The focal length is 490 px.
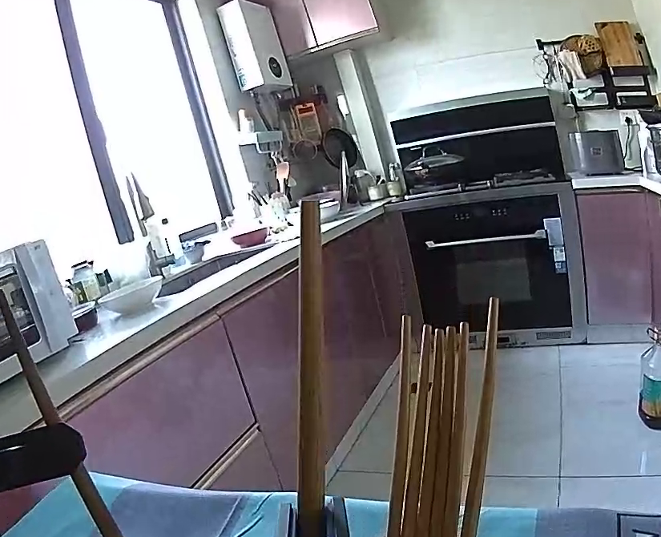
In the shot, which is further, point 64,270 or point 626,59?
point 626,59

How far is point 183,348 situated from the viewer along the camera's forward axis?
1023 millimetres

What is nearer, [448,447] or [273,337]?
[448,447]

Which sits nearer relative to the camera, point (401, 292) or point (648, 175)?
point (648, 175)

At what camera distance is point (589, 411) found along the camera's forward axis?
1601mm

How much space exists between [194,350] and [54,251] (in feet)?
2.739

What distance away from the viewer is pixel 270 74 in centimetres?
246.4

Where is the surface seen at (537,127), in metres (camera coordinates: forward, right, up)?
(2.325, 1.045, 0.776)

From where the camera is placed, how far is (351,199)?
2599 mm

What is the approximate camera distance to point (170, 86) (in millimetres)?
2226

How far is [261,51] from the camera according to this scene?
7.979 feet

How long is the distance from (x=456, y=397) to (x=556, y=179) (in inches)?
85.02

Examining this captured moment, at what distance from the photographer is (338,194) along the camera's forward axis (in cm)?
258.3

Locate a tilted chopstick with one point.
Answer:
[92, 494]

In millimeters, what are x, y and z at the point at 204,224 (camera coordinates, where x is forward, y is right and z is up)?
(2313, -593, 225)

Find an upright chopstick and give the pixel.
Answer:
(309,402)

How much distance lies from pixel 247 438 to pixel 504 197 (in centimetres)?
157.7

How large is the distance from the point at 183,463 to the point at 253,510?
63.7 cm

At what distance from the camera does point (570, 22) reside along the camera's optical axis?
2204 mm
